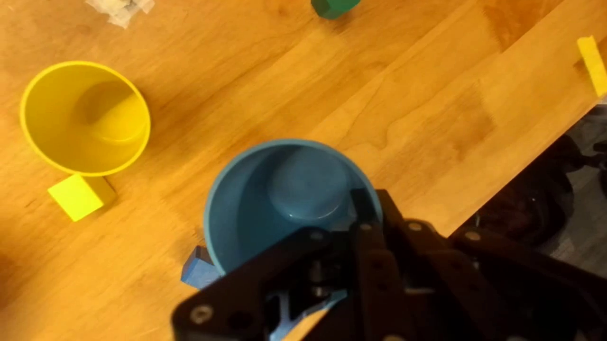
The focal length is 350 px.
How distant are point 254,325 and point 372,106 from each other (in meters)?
0.325

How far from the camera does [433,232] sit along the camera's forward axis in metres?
0.126

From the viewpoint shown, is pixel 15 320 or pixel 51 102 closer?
pixel 51 102

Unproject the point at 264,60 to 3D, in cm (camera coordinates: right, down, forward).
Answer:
(-3.9, -10.9, 33.8)

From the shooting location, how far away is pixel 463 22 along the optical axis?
387 millimetres

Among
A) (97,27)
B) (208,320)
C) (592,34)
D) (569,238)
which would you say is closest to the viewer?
(208,320)

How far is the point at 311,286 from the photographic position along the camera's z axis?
0.123 metres

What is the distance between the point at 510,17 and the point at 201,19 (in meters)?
0.345

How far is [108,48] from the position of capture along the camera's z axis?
11.88 inches

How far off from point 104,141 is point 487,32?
1.374ft

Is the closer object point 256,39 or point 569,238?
point 256,39

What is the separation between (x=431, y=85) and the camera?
1.291 ft

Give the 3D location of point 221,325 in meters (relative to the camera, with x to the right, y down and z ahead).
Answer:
(-0.020, 0.036, 0.083)

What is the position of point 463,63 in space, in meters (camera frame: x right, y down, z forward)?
(0.181, -0.125, 0.398)

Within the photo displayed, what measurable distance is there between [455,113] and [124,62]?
0.352 m

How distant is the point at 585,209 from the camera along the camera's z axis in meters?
1.553

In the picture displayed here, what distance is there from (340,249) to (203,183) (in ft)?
0.830

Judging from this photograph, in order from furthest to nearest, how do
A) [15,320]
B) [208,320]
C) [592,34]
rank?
[592,34], [15,320], [208,320]

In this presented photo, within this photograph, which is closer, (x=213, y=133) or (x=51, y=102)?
(x=51, y=102)

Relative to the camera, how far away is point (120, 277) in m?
0.346

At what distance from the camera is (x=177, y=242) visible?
13.93 inches

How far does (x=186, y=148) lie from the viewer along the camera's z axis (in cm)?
33.7

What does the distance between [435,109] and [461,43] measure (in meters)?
0.078
